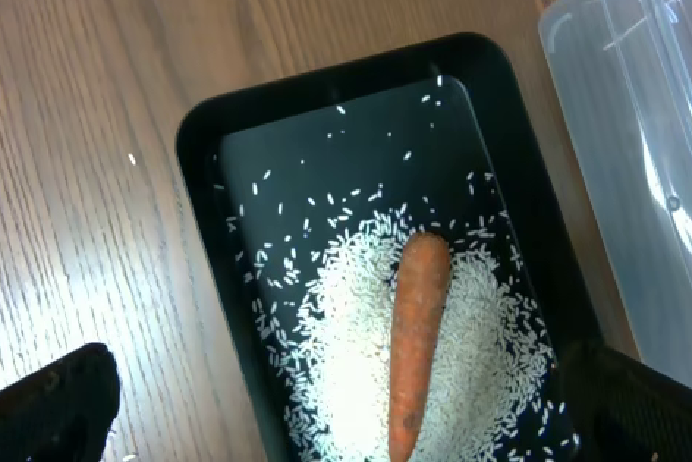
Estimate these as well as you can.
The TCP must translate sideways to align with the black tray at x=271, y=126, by 3.8 centimeters to the left.
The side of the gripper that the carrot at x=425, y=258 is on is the right.
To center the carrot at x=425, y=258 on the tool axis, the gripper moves 4.9 centimeters to the right and 7.1 centimeters down.
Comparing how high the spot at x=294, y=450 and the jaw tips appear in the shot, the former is lower.
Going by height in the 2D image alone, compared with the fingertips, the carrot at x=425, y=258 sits higher.
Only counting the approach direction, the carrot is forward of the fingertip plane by 14.8 centimeters.
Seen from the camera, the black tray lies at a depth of 28.1 centimeters.
